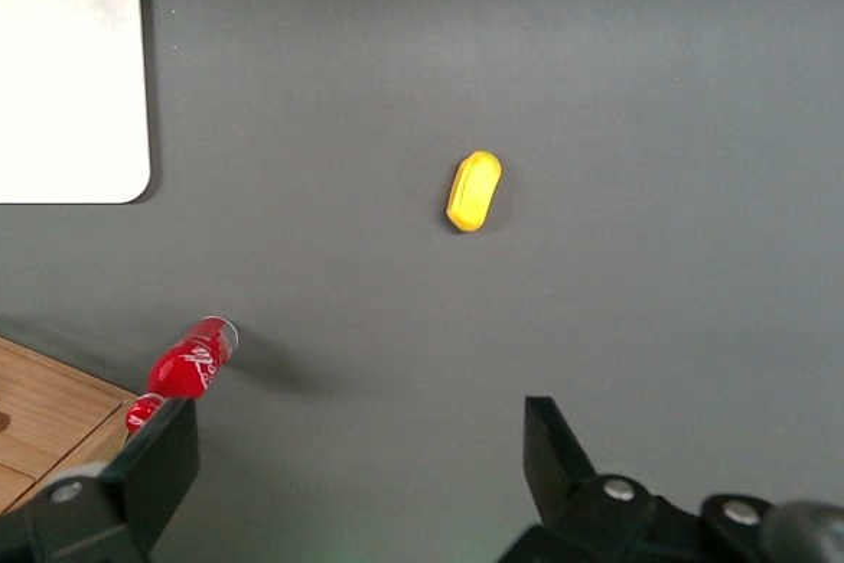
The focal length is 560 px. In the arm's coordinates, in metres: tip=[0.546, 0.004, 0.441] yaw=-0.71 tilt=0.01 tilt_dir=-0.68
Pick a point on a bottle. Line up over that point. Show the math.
Bottle: pixel (188, 367)
Going straight down, the gripper lands at: (377, 212)
Gap right in the image ≈ -0.178 m
Gap up in the image ≈ -0.127 m
Image right, in the arm's axes = (cos(yaw), sin(yaw)) = (cos(-0.71), sin(-0.71)) = (0.758, -0.652)
Image up, in the arm's axes = (-sin(yaw), cos(yaw)) = (0.652, 0.758)
Move = gap right * image right + gap up * image up = -0.178 * (0.758, -0.652) + (-0.127) * (0.652, 0.758) = (-0.218, 0.020) m
Goal = tip + move = (0.546, 0.004) + (-0.218, 0.020) = (0.328, 0.024) m
Length of the move = sqrt((-0.218)^2 + 0.020^2) = 0.219 m
Lined up already (within 0.02 m)? 0.219 >= 0.02, so no
